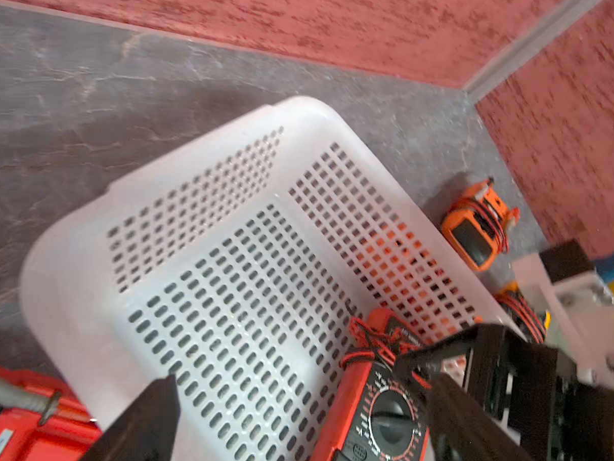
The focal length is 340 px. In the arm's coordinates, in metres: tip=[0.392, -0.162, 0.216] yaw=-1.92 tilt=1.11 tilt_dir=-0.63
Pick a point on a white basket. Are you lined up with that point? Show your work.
White basket: at (208, 276)
Where the gripper would land, going straight down: (167, 417)
Offset right in the image: about 0.015 m
Offset up in the image: about 0.101 m
Image right, in the arm's axes = (cos(yaw), sin(yaw)) = (cos(-1.92), sin(-1.92)) = (-0.342, -0.940)
Image up, in the arm's axes = (-sin(yaw), cos(yaw)) = (0.940, -0.342)
Move = offset right * image right + offset up * image up = 0.015 * (-0.342, -0.940) + 0.101 * (0.940, -0.342) = (0.090, -0.049) m
Goal = tip + move = (0.392, -0.162) + (0.090, -0.049) = (0.482, -0.211) m
Length of the move = sqrt(0.090^2 + (-0.049)^2) = 0.102 m
Lined up (within 0.02 m)? 0.102 >= 0.02, so no
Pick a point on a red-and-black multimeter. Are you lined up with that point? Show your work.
Red-and-black multimeter: at (370, 447)
Where the gripper would land, going straight down: (167, 417)
Offset right in the image: about 0.149 m
Offset up in the image: about -0.018 m
Image right, in the arm's axes = (cos(yaw), sin(yaw)) = (cos(-1.92), sin(-1.92)) = (-0.342, -0.940)
Image up, in the arm's axes = (-sin(yaw), cos(yaw)) = (0.940, -0.342)
Move = offset right * image right + offset up * image up = 0.149 * (-0.342, -0.940) + (-0.018) * (0.940, -0.342) = (-0.068, -0.134) m
Goal = tip + move = (0.392, -0.162) + (-0.068, -0.134) = (0.324, -0.296) m
Length of the move = sqrt((-0.068)^2 + (-0.134)^2) = 0.150 m
Lined up (within 0.02 m)? 0.150 >= 0.02, so no
